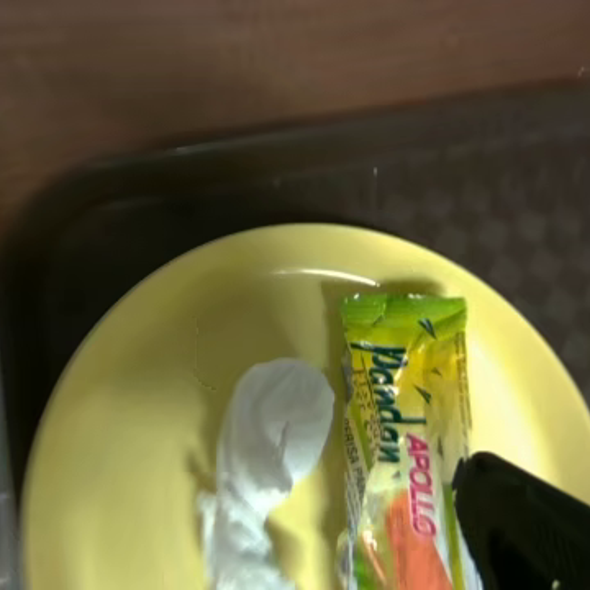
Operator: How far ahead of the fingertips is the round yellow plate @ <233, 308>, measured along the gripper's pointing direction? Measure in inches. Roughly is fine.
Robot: approximately 4 inches
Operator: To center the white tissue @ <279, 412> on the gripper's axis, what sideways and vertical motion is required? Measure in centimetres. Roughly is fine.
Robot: right by 2 centimetres, then down by 3 centimetres
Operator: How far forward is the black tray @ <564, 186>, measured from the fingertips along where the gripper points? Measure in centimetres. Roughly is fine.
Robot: approximately 16 centimetres
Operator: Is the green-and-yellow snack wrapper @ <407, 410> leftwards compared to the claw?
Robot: no
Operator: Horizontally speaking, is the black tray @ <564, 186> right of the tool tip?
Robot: yes
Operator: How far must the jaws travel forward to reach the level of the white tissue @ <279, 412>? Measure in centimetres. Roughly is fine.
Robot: approximately 6 centimetres
